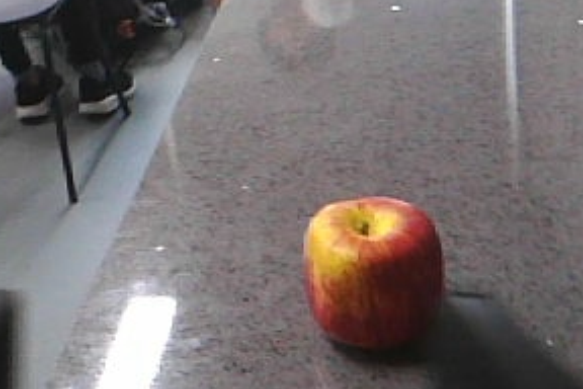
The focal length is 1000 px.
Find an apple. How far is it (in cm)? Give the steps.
Position in the image: (375, 256)
Edge pixels: (374, 197), (374, 349)
Size in pixels = 349 − 197 = 152 px
Actual size ≈ 7.6 cm
Distance from the camera = focal length × actual size / size in pixels = 1000 × 7.6 / 152 = 50.0 cm
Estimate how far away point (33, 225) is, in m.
2.471
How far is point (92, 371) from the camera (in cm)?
52.3
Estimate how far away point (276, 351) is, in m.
0.517
